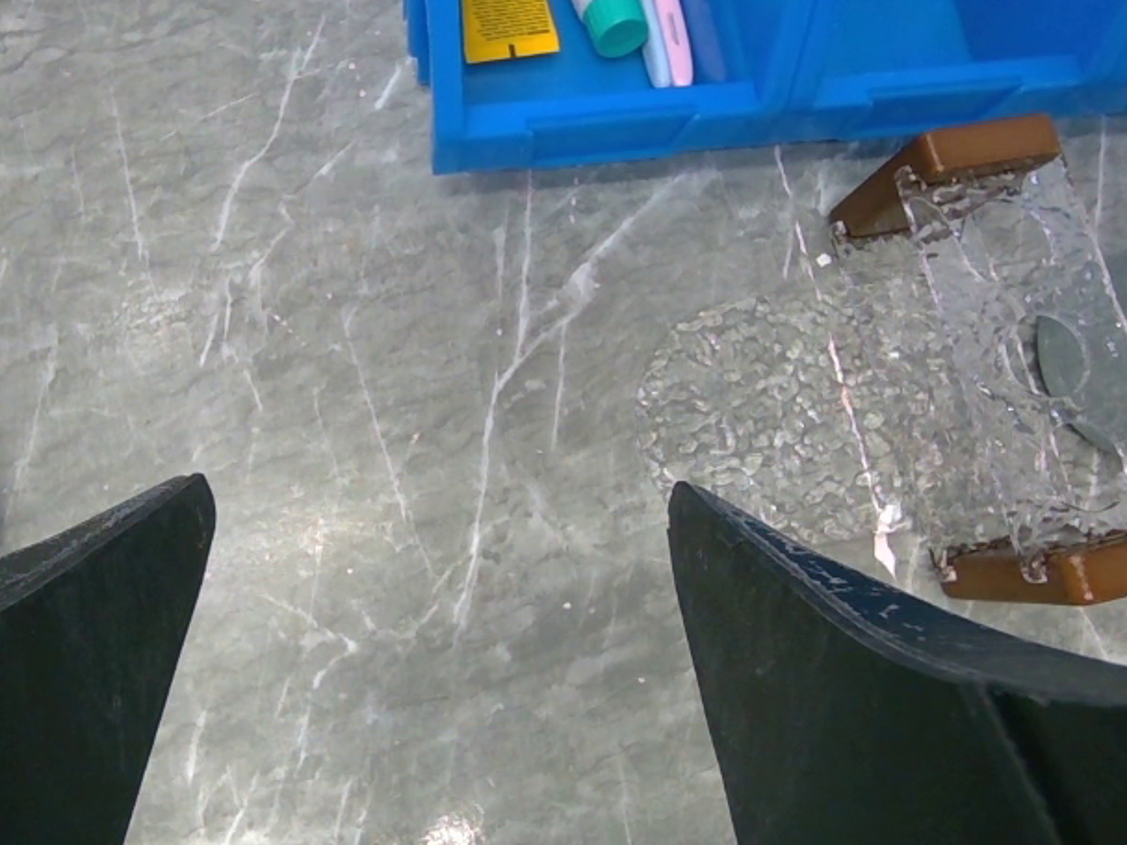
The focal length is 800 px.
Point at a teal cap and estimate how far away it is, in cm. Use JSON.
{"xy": [617, 17], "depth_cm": 37.3}
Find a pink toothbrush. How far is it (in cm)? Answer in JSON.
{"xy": [682, 41], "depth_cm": 39.0}
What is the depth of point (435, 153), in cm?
34.0
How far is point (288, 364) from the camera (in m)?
0.361
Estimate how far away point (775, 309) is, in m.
0.383
